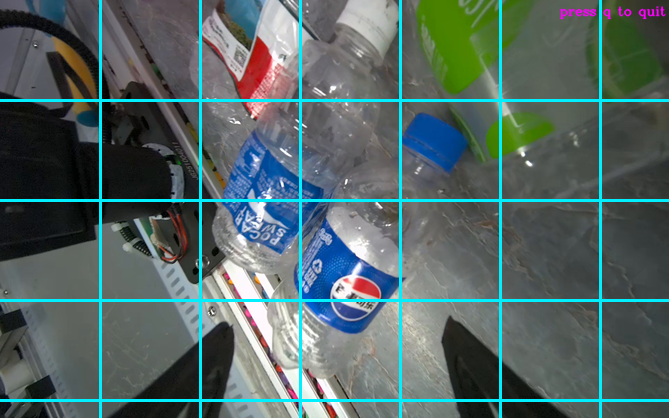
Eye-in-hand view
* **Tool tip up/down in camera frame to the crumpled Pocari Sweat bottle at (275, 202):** up
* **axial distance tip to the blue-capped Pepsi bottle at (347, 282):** 29 mm
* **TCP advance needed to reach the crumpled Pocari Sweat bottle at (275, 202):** 56 mm
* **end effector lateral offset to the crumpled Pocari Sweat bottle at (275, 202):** left 33 mm
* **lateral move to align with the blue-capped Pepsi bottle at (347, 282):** right 6 mm
